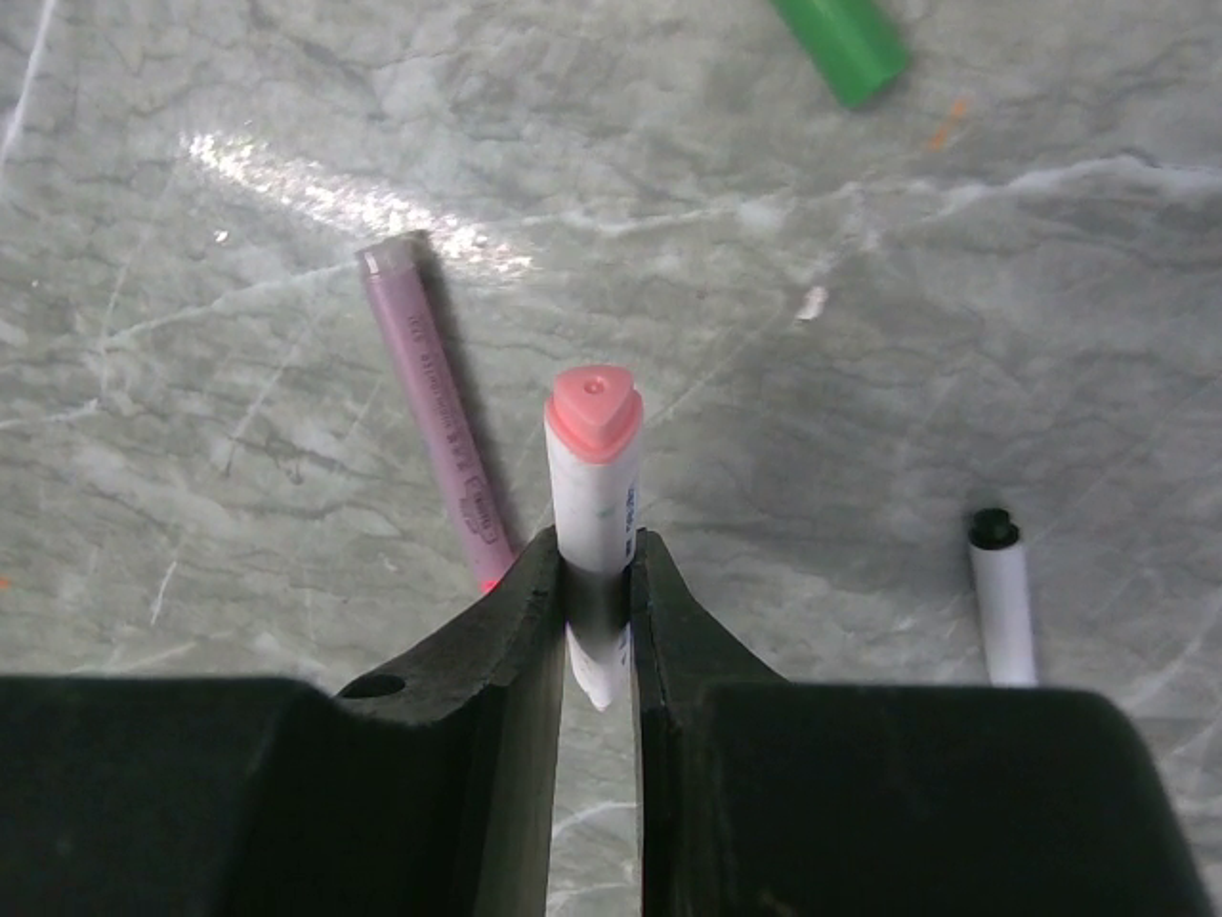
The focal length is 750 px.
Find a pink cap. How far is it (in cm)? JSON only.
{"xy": [596, 409], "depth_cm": 10.4}
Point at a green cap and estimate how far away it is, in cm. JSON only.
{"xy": [854, 46], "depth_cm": 11.8}
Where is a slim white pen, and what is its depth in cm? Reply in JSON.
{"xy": [999, 558], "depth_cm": 15.3}
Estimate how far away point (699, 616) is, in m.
0.099
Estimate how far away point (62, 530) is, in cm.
22.0
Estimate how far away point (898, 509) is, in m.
0.162
